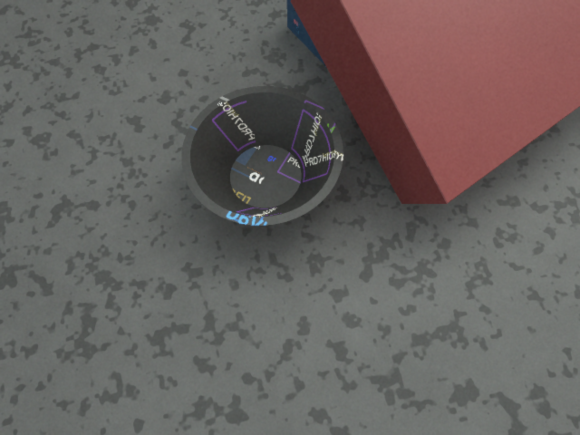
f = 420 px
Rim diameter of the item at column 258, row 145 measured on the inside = 8.2 centimetres
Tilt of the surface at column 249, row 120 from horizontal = 58°
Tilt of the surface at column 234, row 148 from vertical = 33°
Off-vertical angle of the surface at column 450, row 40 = 60°
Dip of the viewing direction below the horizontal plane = 67°
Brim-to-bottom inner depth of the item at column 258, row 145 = 3.0 centimetres
